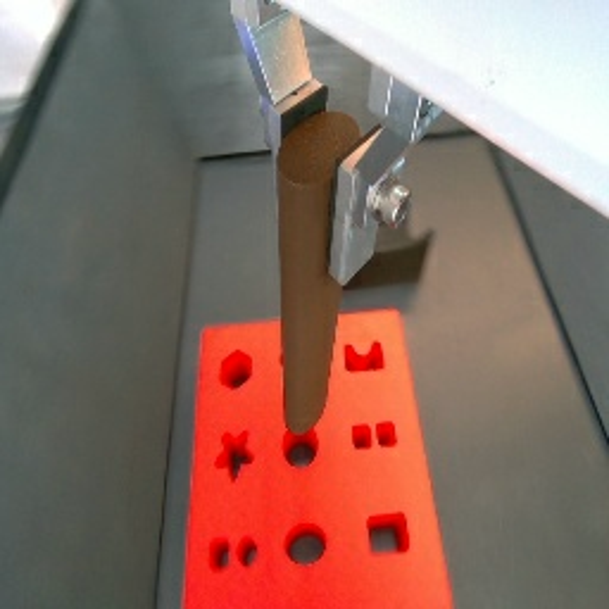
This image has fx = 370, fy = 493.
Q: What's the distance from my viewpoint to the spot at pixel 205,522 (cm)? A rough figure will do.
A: approximately 34 cm
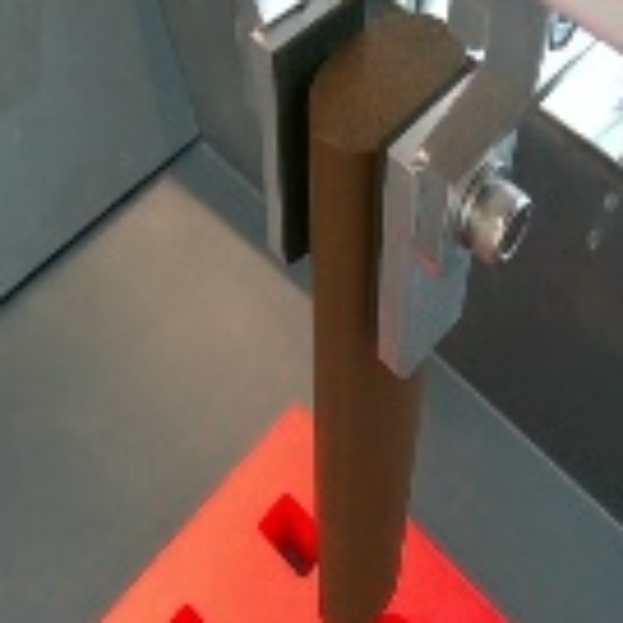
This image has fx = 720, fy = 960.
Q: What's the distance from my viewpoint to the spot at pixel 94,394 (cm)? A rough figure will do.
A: approximately 48 cm
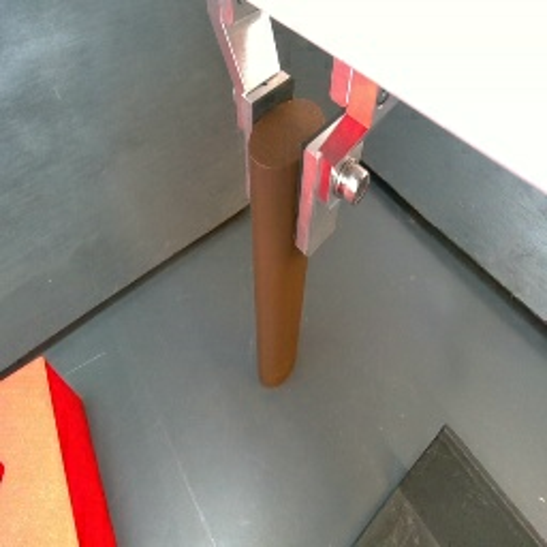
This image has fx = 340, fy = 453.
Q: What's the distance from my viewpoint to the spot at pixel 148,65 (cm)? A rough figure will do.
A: approximately 27 cm
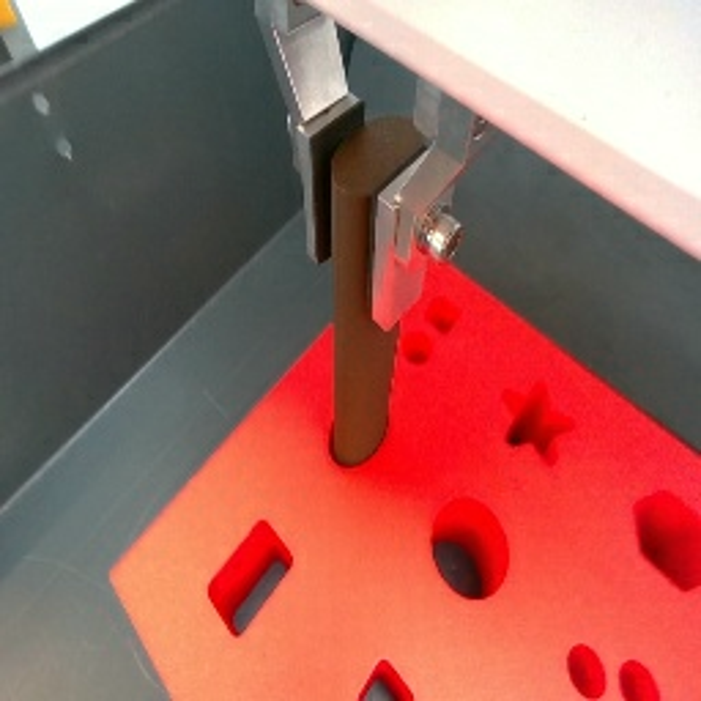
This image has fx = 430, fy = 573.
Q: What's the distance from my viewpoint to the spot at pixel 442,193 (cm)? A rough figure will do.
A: approximately 11 cm
